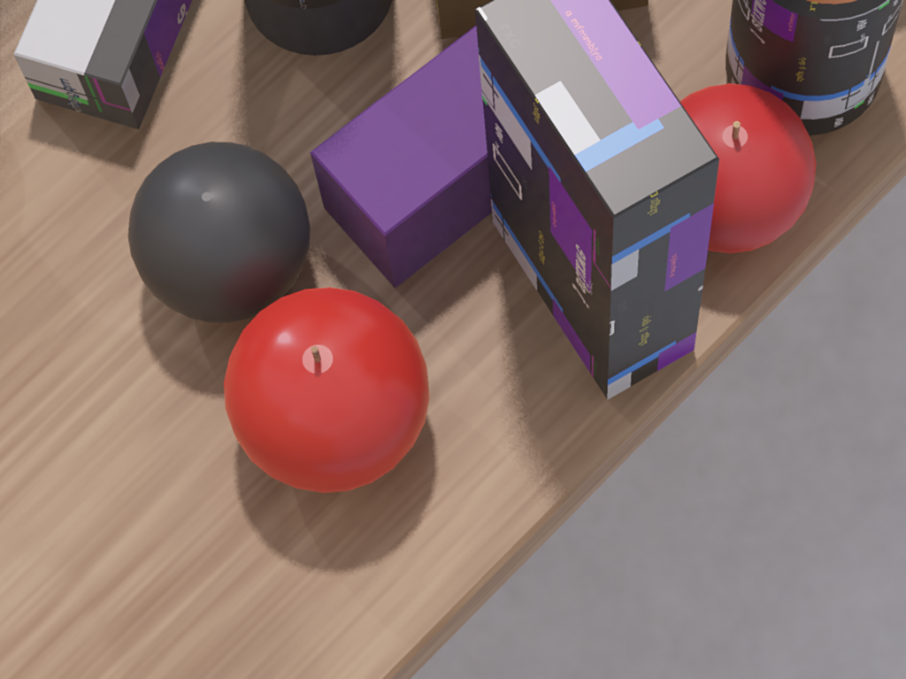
The depth gap between the box @ 596,181 and the farther ball @ 218,232 is 123 millimeters.
Pixel 354,412 and pixel 733,604 sit about 995 millimeters from each other.
Checking pixel 733,604 against pixel 423,21, the one with less depth is pixel 423,21.
The estimated depth of the block @ 411,165 from the camera is 890 millimeters.
The 3D distance between the box @ 596,181 and the ball @ 218,232 comes to 177 millimeters.
The camera is separated from pixel 275,398 by 853 millimeters.
